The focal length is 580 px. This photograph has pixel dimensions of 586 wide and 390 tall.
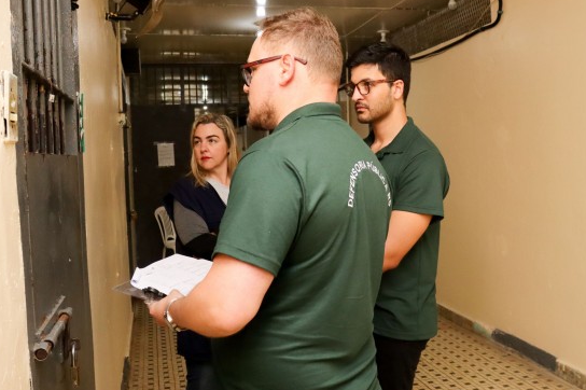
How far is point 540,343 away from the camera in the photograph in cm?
328

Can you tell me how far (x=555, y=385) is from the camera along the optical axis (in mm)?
3017

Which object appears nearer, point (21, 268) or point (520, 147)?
point (21, 268)

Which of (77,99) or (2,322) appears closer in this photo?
(2,322)

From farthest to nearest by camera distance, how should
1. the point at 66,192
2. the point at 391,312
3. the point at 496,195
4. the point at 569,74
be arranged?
1. the point at 496,195
2. the point at 569,74
3. the point at 391,312
4. the point at 66,192

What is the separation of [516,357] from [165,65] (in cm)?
484

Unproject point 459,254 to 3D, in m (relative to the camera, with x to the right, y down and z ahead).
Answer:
(1.18, 0.42, 4.13)

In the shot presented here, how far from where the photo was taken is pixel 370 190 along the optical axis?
1128 millimetres

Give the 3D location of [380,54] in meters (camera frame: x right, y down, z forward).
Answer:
(0.28, -0.45, 1.88)

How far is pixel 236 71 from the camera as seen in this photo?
6790mm

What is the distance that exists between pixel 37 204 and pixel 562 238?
277 cm

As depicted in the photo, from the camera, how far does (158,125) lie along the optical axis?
17.6 feet

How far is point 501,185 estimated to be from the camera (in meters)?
3.58

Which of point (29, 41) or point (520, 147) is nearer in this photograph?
point (29, 41)

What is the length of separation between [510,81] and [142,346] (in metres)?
2.88

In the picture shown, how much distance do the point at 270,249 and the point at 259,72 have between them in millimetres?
392

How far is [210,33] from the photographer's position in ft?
16.8

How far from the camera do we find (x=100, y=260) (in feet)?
6.67

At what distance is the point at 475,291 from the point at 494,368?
2.46 ft

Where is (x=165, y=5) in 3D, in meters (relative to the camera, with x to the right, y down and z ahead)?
(-0.92, -1.36, 4.13)

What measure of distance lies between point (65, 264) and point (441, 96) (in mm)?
3505

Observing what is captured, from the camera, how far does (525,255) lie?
11.1 ft

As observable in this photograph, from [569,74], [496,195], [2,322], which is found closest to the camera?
[2,322]
